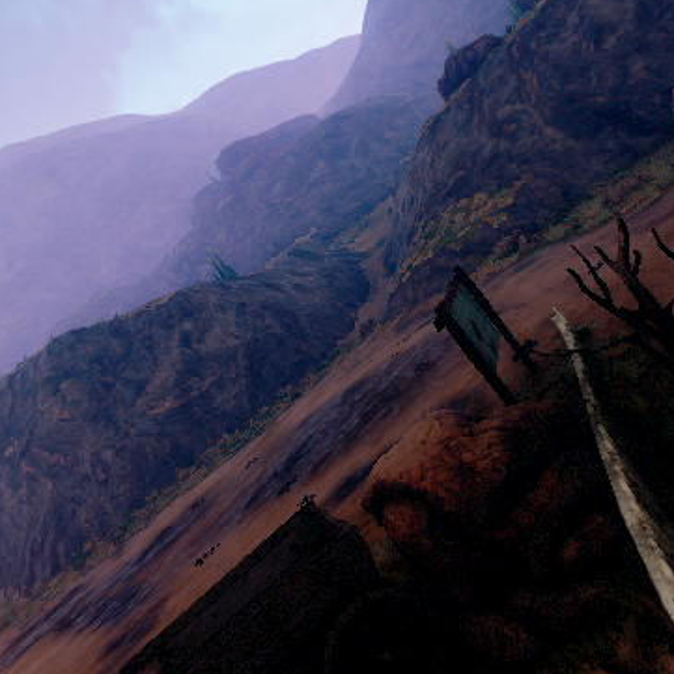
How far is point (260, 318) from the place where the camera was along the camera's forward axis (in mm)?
38032

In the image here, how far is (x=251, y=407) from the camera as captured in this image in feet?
109

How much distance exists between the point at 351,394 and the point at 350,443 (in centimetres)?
588

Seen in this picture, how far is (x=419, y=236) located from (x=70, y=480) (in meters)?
24.2

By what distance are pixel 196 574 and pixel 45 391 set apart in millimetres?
32389

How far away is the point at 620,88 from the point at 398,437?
20967mm

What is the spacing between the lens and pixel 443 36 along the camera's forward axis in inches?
3062

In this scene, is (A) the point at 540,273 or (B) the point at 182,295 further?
(B) the point at 182,295

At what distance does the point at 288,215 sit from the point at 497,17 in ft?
113

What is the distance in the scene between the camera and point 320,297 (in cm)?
3996

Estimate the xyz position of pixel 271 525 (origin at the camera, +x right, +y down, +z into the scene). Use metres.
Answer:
(-1.52, 4.21, 13.32)

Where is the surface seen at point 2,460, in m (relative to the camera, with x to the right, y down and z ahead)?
(-23.30, 8.55, 39.88)

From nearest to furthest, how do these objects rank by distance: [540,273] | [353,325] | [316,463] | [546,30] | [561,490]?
[561,490], [316,463], [540,273], [546,30], [353,325]

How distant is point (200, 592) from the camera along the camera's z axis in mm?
12570

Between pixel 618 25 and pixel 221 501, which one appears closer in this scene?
pixel 221 501

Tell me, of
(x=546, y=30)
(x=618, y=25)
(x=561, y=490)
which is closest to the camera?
(x=561, y=490)

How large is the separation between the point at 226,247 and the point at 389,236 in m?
29.7

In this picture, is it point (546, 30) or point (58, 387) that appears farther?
point (58, 387)

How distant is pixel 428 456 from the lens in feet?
18.2

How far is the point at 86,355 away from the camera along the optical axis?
41168 mm

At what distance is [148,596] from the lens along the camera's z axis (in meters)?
15.2

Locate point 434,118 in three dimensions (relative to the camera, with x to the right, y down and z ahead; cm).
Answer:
(585, -1357, 3753)

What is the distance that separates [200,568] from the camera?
14.3 metres
